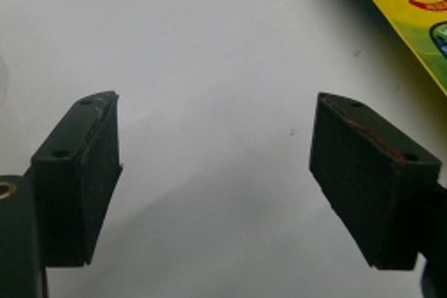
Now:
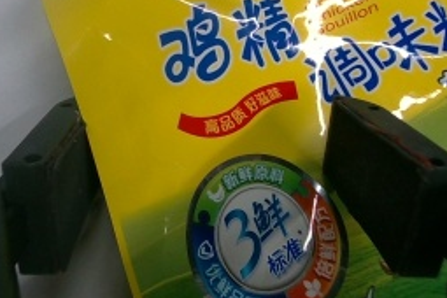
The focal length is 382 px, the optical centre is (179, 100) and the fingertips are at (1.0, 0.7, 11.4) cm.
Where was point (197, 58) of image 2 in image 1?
out of view
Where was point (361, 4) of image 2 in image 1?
out of view
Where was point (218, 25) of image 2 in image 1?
out of view
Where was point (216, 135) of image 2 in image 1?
[434, 10]
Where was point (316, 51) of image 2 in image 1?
out of view
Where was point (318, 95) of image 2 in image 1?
out of view
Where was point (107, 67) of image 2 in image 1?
out of view
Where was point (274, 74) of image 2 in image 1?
out of view
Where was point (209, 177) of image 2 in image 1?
[437, 25]
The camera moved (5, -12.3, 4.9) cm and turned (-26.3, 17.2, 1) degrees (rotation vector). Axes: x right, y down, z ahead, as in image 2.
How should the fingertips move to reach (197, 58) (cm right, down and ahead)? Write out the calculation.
Same point in image 1: out of view, so can't triangulate
Estimated depth ~ 10.7 cm
Right of the camera = (x - centre x) * depth / focal length = (197 - 179) * 10.7 / 382 = 0.5 cm
Down from the camera = (y - centre y) * depth / focal length = (58 - 100) * 10.7 / 382 = -1.2 cm
From the fingertips = (right, down, depth) - fingertips = (0.5, -1.2, 10.7) - (1.0, 0.7, 11.4) = (-0.5, -1.9, -0.7) cm
Would the fingertips close on that exact spot? no
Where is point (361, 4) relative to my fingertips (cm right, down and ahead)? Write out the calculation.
Same point in image 1: out of view, so can't triangulate
Estimated depth ~ 12.2 cm
Right of the camera = (x - centre x) * depth / focal length = (361 - 179) * 12.2 / 382 = 5.8 cm
Down from the camera = (y - centre y) * depth / focal length = (4 - 100) * 12.2 / 382 = -3.1 cm
From the fingertips = (right, down, depth) - fingertips = (5.8, -3.1, 12.2) - (1.0, 0.7, 11.4) = (4.8, -3.8, 0.8) cm
Would the fingertips close on that exact spot? no
